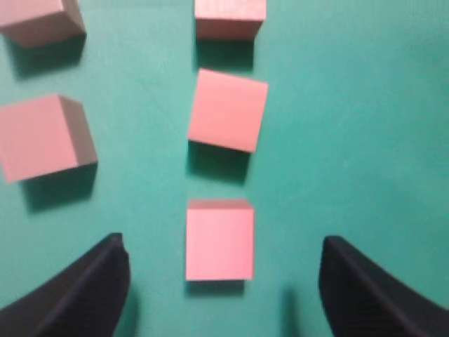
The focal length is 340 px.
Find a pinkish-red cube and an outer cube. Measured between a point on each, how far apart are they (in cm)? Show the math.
Pinkish-red cube: at (229, 102), depth ~ 14.2 cm
Outer cube: at (222, 19), depth ~ 14.3 cm
Gap in the image plane ~ 3.4 cm
Depth gap = 14.3 - 14.2 = 0.1 cm
Distance = sqrt(gap in the image plane**2 + depth gap**2) = sqrt(3.4**2 + 0.1**2) = 3.4 cm
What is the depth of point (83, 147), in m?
0.151
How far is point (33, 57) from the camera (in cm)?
16.5
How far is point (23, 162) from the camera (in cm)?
13.8
